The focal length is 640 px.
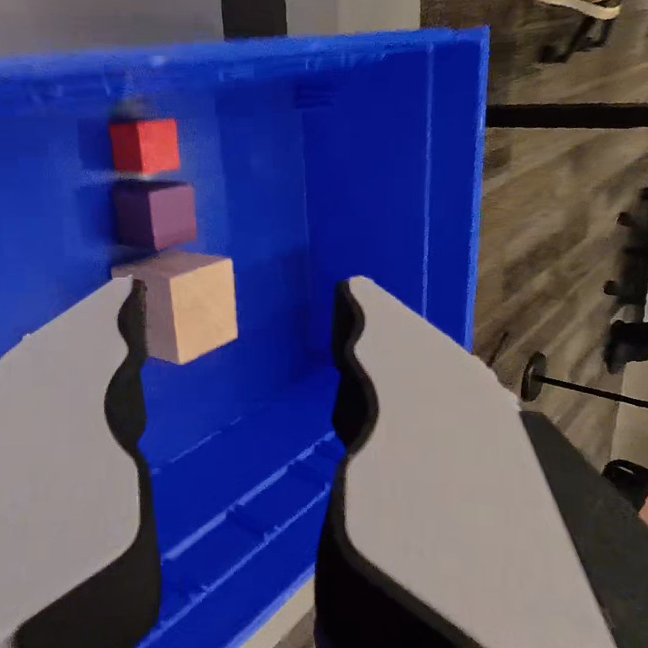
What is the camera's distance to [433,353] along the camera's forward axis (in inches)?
4.20

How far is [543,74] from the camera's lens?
8.321 feet

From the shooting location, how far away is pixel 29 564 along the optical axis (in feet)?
0.21

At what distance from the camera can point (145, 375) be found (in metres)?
0.31

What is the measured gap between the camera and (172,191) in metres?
0.27

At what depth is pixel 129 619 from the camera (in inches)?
2.74

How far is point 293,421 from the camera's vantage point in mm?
371

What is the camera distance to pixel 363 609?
0.07m

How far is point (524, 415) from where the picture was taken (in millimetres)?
96
